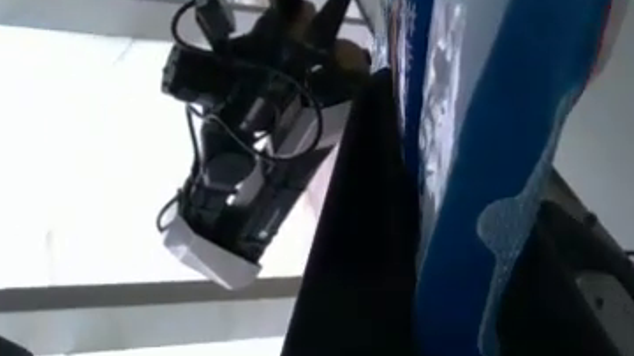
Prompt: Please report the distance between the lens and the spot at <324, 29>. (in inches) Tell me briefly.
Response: The distance from the camera to the spot at <324, 29> is 22.4 in.

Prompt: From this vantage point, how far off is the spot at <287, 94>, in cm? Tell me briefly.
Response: Measured from the camera, the spot at <287, 94> is 59.1 cm away.

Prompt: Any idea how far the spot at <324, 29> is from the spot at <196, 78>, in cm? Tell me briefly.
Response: distance from the spot at <324, 29> to the spot at <196, 78> is roughly 13.8 cm

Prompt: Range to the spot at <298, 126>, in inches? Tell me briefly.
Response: The spot at <298, 126> has a depth from the camera of 24.2 in.

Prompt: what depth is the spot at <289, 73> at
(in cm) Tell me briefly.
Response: From the lens, the spot at <289, 73> is about 57.9 cm away.

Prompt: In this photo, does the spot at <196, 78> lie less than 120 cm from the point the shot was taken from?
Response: Yes.

